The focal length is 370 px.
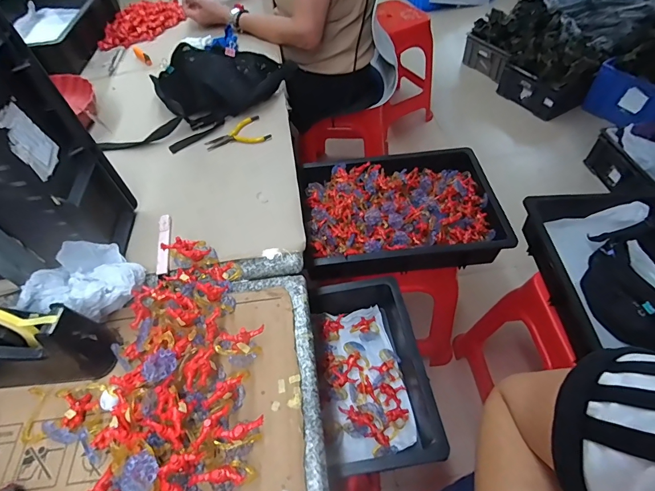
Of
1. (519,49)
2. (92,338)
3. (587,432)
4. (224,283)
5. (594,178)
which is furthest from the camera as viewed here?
(519,49)

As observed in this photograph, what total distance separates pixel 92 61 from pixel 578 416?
1.28m

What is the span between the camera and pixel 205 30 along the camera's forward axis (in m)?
1.08

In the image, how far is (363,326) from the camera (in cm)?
75.1

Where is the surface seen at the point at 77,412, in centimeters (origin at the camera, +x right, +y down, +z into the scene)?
(-28.9, 19.3, 42.8)

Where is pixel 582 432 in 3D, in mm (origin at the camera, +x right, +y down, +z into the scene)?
(122, 89, 176)

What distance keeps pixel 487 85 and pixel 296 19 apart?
1.90 meters

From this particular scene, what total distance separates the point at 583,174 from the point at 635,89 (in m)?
0.56

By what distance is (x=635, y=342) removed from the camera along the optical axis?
2.245ft

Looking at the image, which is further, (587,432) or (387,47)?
(387,47)

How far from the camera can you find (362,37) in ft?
3.55

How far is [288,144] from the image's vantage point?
0.71 meters

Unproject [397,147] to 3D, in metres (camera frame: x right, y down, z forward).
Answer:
(0.390, -0.542, 2.050)

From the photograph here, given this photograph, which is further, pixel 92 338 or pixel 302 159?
pixel 302 159

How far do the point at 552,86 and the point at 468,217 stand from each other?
5.356 ft

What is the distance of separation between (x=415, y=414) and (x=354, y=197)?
459 mm

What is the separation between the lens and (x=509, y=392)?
1.027 feet

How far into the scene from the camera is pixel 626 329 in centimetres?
68.9

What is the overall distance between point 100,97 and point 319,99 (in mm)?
680

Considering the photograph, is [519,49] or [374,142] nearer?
[374,142]

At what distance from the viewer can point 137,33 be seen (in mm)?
1080

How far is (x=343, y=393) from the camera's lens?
2.174ft

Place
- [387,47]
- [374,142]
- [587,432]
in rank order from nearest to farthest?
1. [587,432]
2. [387,47]
3. [374,142]
